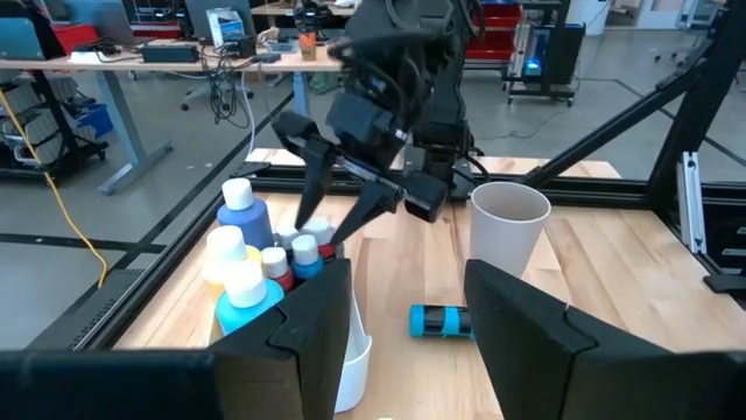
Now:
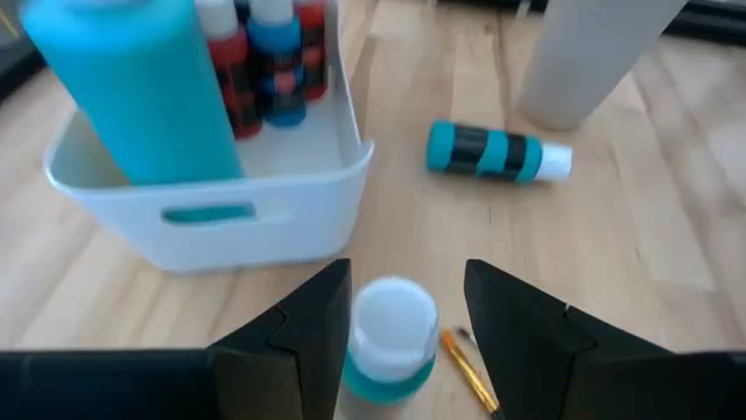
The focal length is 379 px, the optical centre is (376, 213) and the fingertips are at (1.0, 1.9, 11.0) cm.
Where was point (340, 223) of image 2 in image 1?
[355, 389]
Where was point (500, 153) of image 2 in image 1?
[455, 323]
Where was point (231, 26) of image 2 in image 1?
[284, 269]
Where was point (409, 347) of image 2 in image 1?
out of view
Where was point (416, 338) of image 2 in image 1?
out of view
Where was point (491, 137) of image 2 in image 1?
[447, 314]
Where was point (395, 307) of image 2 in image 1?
out of view
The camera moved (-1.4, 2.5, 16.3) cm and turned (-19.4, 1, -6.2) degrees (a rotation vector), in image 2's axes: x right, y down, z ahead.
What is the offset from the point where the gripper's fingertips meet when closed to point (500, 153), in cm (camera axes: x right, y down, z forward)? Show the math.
Match in image 1: (455, 323)
Lens distortion: small
Corrected for the turn = (455, 323) rotated by (19.4, -1, 6.2) degrees = (440, 199)
Parallax in x = 440 - 500 = -60 px
Pixels from centre = 440 - 376 = 64 px
Depth = (focal length × move right - pixels from centre × move ahead) / parallax = (379 × (-1.4) - 64 × 16.3) / (-60) = (-530.6 - 1043.2) / (-60) = -1573.8 / (-60) = 26.2 cm
Right of the camera = (x - centre x) × depth / focal length = (500 - 376) × 26.2 / 379 = 8.6 cm
Down from the camera = (y - centre y) × depth / focal length = (153 - 213) × 26.2 / 379 = -4.1 cm
From the fingertips = (right, down, depth) - fingertips = (8.6, -4.1, 26.2) - (1.0, 1.9, 11.0) = (7.6, -6.0, 15.2) cm
Between the fingers? no
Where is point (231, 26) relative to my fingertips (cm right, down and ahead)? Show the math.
Match in image 1: (284, 269)
Lens distortion: small
Corrected for the turn = (284, 269) rotated by (19.4, -1, 6.2) degrees = (277, 129)
Parallax in y = 129 - 26 = 103 px
Pixels from centre = 129 - 213 = -84 px
Depth = (focal length × move down - pixels from centre × move ahead) / parallax = (379 × 2.5 - (-84) × 16.3) / 103 = (947.5 - (-1369.2)) / 103 = 2316.7 / 103 = 22.5 cm
Right of the camera = (x - centre x) × depth / focal length = (231 - 376) × 22.5 / 379 = -8.6 cm
Down from the camera = (y - centre y) × depth / focal length = (26 - 213) × 22.5 / 379 = -11.1 cm
From the fingertips = (right, down, depth) - fingertips = (-8.6, -11.1, 22.5) - (1.0, 1.9, 11.0) = (-9.6, -13.0, 11.5) cm
Between the fingers? no
